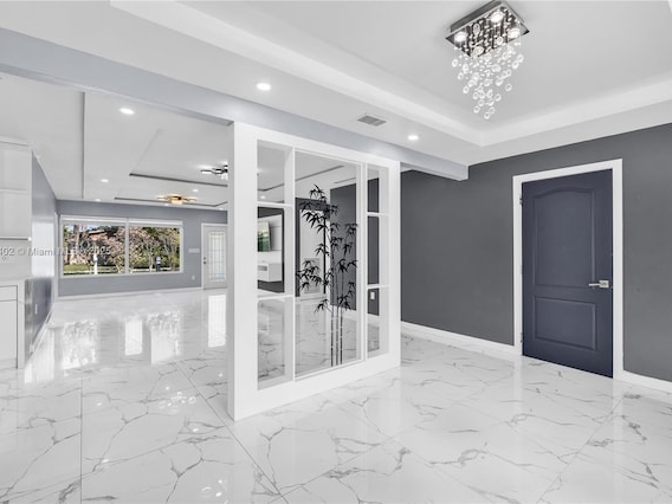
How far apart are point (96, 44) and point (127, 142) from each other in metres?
2.36

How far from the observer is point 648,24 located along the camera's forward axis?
7.28ft

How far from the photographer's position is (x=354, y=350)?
4596 mm

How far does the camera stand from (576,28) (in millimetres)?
2278

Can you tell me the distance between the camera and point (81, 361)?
4.19 meters

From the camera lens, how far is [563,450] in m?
2.37

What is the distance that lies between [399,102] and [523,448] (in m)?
2.96

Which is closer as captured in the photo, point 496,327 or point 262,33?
point 262,33

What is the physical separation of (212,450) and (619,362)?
4043 millimetres

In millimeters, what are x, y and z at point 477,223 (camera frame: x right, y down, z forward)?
(2030, -414, 4958)

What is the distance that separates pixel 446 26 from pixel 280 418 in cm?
309

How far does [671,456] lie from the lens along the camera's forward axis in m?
2.30

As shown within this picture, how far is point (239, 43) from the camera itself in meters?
2.21

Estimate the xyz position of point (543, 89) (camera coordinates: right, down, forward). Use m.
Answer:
(1.88, -1.47, 3.12)

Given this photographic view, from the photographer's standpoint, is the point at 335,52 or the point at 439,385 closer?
the point at 335,52

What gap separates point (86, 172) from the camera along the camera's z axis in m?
5.72

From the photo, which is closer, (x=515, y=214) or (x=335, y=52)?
(x=335, y=52)

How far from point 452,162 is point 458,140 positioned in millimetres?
942

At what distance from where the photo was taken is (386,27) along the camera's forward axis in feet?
7.34

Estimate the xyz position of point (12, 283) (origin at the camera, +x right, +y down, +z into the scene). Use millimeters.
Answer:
(-3786, 368, 4086)

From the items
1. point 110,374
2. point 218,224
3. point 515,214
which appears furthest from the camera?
point 218,224

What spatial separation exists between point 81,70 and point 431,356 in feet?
14.4

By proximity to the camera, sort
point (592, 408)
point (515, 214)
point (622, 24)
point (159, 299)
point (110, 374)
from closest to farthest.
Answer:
point (622, 24) → point (592, 408) → point (110, 374) → point (515, 214) → point (159, 299)
